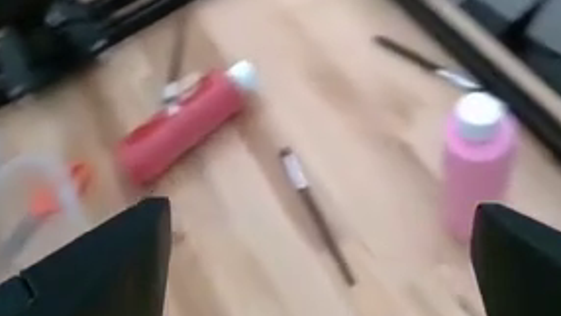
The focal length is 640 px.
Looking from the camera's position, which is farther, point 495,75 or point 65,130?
point 65,130

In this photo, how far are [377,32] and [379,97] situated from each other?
0.087 metres

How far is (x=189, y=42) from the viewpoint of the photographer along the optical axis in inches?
29.30

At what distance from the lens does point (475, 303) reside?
522 mm

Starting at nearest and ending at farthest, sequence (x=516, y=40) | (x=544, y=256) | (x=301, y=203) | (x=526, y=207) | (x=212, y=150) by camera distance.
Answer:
1. (x=544, y=256)
2. (x=526, y=207)
3. (x=301, y=203)
4. (x=212, y=150)
5. (x=516, y=40)

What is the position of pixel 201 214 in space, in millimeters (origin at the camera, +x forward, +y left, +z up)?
(618, 77, -54)

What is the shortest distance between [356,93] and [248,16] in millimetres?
178

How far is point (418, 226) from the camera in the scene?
56.6cm

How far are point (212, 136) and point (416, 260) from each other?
0.244 m

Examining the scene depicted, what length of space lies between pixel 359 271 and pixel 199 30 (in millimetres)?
357

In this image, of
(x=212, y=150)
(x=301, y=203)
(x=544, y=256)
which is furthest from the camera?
(x=212, y=150)

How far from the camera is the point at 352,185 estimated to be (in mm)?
600

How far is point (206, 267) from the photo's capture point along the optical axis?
0.588m

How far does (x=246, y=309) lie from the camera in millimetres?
560

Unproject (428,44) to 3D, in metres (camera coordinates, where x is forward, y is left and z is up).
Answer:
(0.667, -0.155, 0.120)

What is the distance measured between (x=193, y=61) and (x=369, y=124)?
0.224 meters

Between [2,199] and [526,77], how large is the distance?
0.551 meters

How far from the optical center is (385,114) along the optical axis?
63.3cm

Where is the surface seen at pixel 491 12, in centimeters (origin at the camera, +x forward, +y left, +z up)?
(112.7, -37.4, 25.9)

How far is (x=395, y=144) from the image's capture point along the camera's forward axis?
61.3 centimetres

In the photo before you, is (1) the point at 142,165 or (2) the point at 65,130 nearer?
(1) the point at 142,165

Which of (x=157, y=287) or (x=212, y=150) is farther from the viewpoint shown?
(x=212, y=150)

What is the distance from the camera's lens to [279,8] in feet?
2.436
